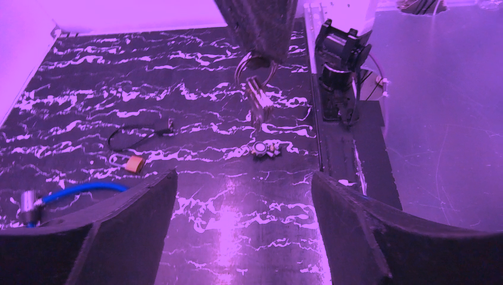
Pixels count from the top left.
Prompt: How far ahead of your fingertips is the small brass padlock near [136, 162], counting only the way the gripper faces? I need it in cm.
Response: 20.2

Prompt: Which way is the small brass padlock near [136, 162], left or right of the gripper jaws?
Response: left

